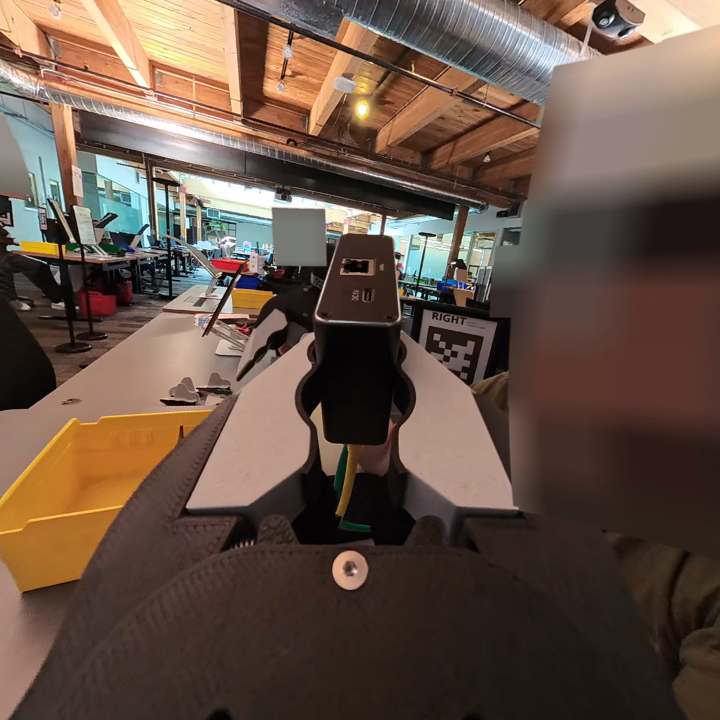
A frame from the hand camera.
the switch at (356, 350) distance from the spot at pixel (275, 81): 19.9 ft
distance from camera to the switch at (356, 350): 0.3 ft
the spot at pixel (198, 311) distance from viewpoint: 5.9 ft
